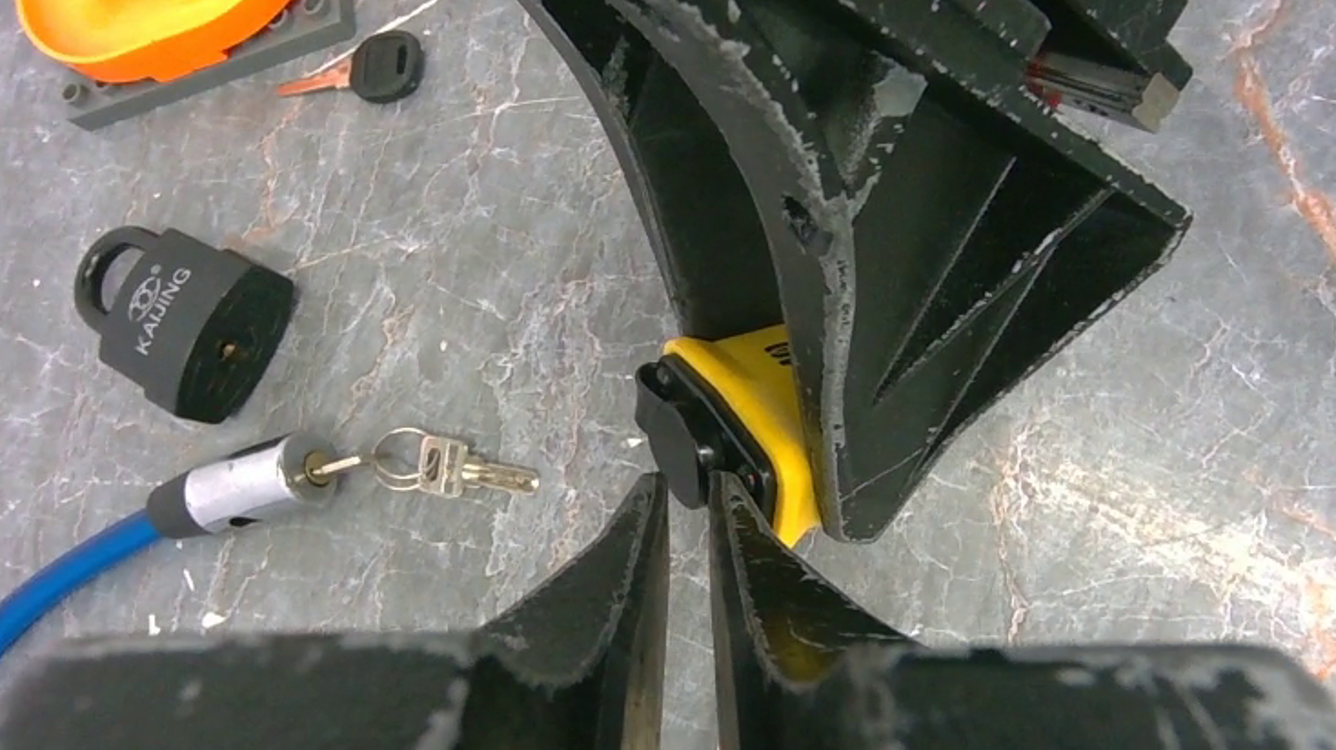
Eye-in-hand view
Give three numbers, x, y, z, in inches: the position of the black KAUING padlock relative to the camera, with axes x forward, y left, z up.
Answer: (10.0, 6.5, 1.0)
